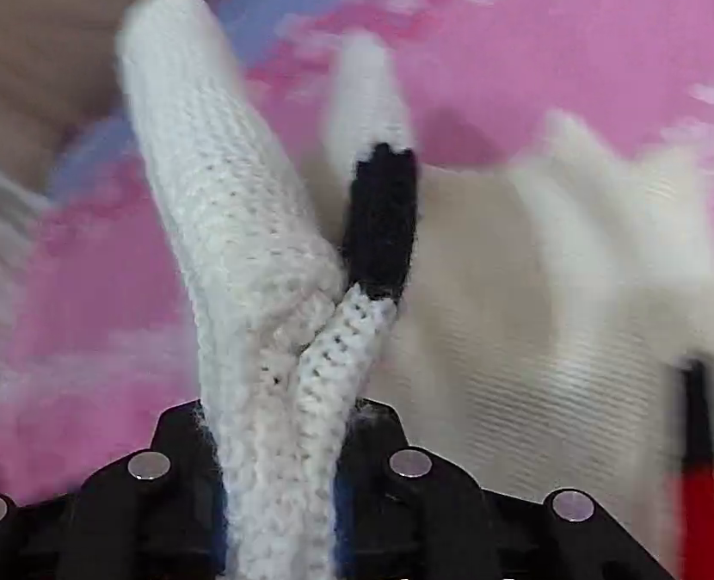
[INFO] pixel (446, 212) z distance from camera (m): 0.316
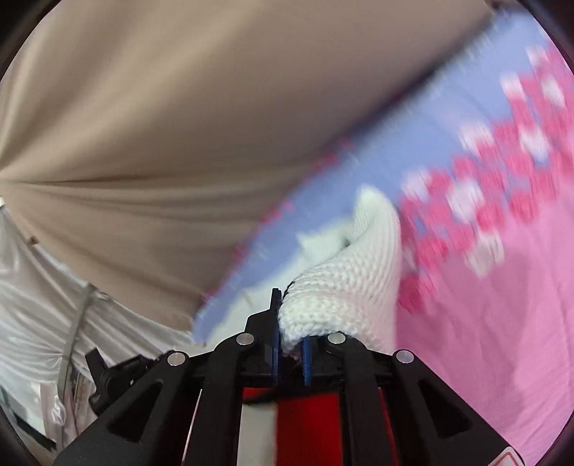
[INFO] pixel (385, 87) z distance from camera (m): 0.271
